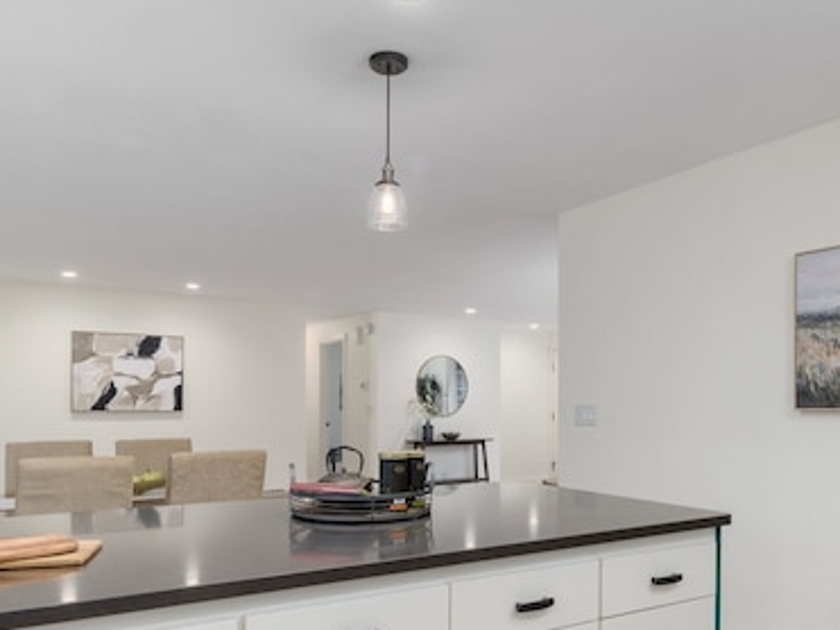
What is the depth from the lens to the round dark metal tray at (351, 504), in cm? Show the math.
Edges: (288, 504), (431, 504)
Real span parallel to the image plane ≈ 37.3 cm
Span in pixels = 431 - 288 = 143 px
Focal length ≈ 690 px
Distance = focal length * real span / span in pixels = 690 * 37.3 / 143 = 180.0 cm
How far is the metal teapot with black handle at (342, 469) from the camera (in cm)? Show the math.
Edges: (321, 480), (370, 480)
Real span parallel to the image plane ≈ 15.2 cm
Span in pixels = 370 - 321 = 49 px
Distance = focal length * real span / span in pixels = 690 * 15.2 / 49 = 214.0 cm
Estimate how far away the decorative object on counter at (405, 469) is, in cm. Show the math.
Edges: (378, 472), (427, 472)
Real span parallel to the image plane ≈ 13.5 cm
Span in pixels = 427 - 378 = 49 px
Distance = focal length * real span / span in pixels = 690 * 13.5 / 49 = 190.1 cm
